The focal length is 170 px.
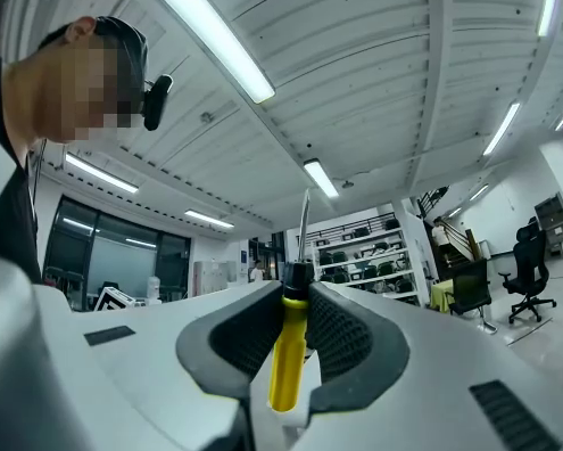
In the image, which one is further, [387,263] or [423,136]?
[387,263]

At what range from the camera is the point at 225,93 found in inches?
55.91

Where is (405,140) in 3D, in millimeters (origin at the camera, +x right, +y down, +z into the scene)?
(1936, -1277, 2089)

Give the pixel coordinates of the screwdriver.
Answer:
(287,345)

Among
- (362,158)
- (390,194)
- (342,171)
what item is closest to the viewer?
(362,158)

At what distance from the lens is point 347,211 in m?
4.223

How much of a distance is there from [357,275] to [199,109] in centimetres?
394.2

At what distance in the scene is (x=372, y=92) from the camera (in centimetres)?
139.6

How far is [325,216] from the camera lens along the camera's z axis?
15.110 feet

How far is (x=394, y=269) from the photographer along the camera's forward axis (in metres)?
3.061

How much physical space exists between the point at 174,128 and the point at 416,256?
473.7 centimetres

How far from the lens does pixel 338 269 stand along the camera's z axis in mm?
3852

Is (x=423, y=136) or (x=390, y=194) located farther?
(x=390, y=194)

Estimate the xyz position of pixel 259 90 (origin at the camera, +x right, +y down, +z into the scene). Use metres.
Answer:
(-0.186, -1.029, 1.087)

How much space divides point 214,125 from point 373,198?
3.763 metres

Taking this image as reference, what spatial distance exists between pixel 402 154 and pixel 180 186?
397.4 centimetres

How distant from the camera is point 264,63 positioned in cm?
113.8

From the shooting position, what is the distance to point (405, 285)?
286.7 cm
